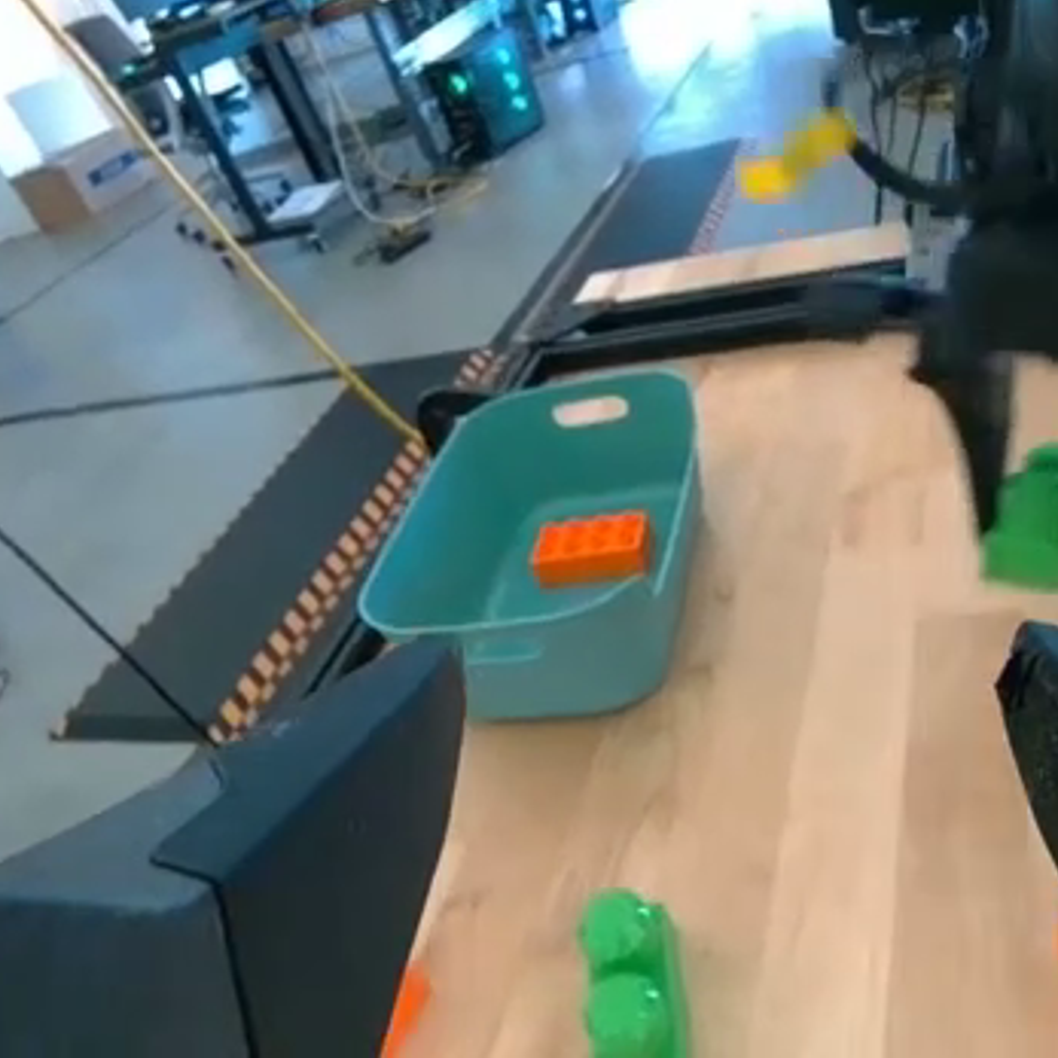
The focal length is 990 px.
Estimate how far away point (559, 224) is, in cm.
382.5
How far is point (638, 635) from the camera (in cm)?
44.9
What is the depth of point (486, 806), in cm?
45.3
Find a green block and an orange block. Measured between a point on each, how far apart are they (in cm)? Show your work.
Green block: at (626, 937), depth ≈ 34.0 cm
Orange block: at (593, 550), depth ≈ 55.5 cm
Gap in the image plane ≈ 12.9 cm
Depth gap = 55.5 - 34.0 = 21.5 cm
Straight-line distance = sqrt(gap in the image plane^2 + depth gap^2) = sqrt(12.9^2 + 21.5^2) = 25.1 cm
